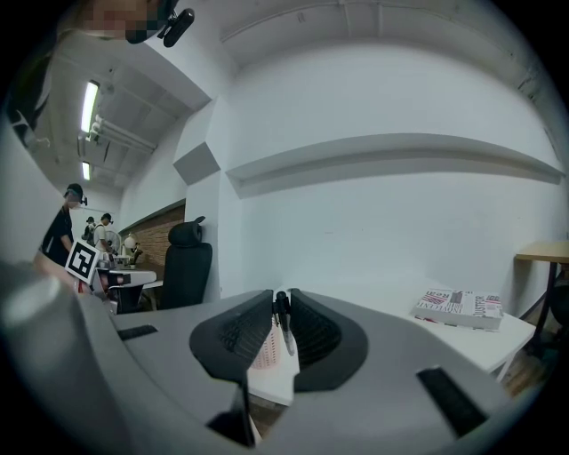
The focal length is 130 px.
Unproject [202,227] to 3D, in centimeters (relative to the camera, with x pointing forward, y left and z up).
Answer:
(79.0, 53.1, -1.4)

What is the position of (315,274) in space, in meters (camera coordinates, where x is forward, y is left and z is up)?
(0.706, -0.170, -0.272)

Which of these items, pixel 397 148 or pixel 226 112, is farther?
pixel 226 112

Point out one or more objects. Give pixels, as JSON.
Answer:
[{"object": "holder", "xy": [264, 353]}, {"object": "pen", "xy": [283, 319]}]

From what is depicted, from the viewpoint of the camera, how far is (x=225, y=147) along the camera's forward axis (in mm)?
828

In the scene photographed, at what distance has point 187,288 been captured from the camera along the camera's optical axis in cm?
56.6

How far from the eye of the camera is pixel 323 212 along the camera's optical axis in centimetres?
72.5

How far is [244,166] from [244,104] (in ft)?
2.039

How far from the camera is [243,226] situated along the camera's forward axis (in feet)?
2.969

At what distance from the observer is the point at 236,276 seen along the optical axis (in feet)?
2.691

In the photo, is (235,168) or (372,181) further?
(235,168)

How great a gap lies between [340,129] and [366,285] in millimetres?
817

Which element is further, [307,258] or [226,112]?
[226,112]

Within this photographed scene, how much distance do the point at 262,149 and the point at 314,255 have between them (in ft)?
2.211

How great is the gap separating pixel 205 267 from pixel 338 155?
92.6 centimetres

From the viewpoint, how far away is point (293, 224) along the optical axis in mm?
778

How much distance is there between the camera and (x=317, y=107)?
0.624 metres

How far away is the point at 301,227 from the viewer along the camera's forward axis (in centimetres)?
76.0
